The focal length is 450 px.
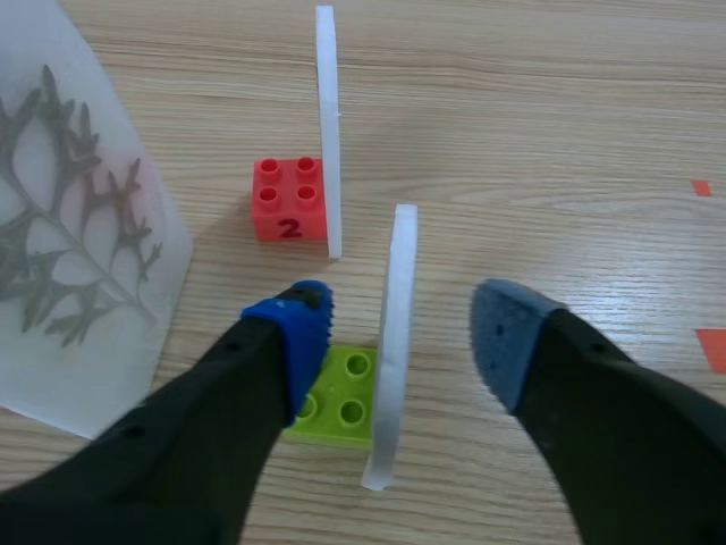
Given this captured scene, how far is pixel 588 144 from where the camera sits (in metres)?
0.23

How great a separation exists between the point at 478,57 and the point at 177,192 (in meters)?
0.19

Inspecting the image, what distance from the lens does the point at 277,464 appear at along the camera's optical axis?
15.7 cm

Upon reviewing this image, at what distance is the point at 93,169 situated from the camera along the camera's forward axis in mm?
119

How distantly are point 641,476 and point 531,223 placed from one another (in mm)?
147

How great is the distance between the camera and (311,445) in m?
0.16

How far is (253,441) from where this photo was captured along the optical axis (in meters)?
0.10

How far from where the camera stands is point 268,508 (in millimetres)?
150

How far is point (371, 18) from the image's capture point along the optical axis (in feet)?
0.92

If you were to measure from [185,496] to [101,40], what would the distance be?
0.948ft

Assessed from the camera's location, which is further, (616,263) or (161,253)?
(616,263)

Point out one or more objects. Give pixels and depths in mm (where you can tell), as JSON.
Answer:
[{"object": "translucent leaf sheet", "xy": [68, 216], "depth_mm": 112}, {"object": "green brick", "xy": [337, 400], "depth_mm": 148}, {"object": "red brick", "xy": [289, 199], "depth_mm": 184}, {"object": "white card", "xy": [393, 374]}]

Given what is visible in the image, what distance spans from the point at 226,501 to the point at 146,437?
0.087ft

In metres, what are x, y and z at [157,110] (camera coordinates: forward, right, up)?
(0.236, -0.112, 0.092)

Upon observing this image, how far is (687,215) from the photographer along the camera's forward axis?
0.706ft

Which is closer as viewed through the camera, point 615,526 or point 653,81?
point 615,526

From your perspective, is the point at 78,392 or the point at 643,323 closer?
the point at 78,392

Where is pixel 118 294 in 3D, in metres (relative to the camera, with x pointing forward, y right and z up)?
(0.138, -0.078, -0.004)
